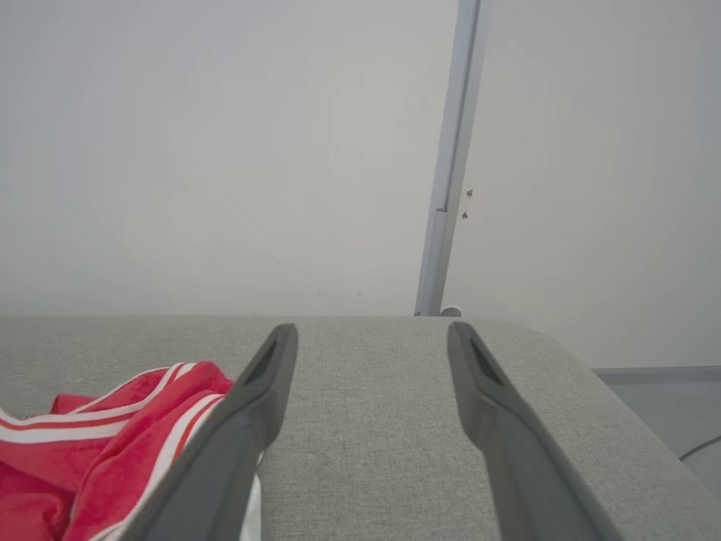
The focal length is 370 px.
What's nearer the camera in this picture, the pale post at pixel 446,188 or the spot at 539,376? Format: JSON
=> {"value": "spot at 539,376"}
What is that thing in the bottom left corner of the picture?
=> A crumpled red cloth with white stripes
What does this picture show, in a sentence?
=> A gripper's two fingers are held over a grey surface where a red and white striped cloth lies, in front of a pale wall.
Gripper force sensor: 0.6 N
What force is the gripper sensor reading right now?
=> The gripper force sensor reads 0.6 N.
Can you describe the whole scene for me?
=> Two grey gripper fingers reach over a grey, fabric-like surface, with a bundle of red cloth with white stripes at the lower left. Behind it is a plain pale wall with a light vertical strip running up it. Part of the floor and a thin dark cable show at the right edge.
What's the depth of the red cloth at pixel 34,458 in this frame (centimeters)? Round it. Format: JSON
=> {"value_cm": 18}
